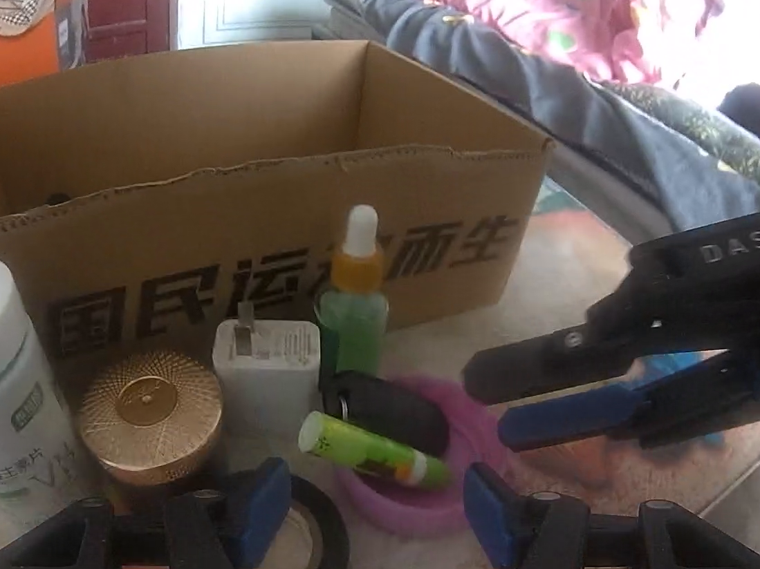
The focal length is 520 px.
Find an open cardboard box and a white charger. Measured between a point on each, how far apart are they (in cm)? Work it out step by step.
Open cardboard box: at (265, 199), depth: about 18.3 cm
White charger: at (267, 362), depth: about 19.3 cm
Offset across the image: about 6.0 cm
Depth offset = 19.3 - 18.3 = 1.0 cm
Distance = sqrt(offset across the image^2 + depth offset^2) = sqrt(6.0^2 + 1.0^2) = 6.1 cm
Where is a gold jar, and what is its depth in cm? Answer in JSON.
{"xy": [147, 422], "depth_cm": 16.9}
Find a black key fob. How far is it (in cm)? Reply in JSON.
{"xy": [390, 413], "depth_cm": 20.4}
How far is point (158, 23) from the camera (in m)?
1.530
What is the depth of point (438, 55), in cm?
71.8
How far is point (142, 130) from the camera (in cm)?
31.9
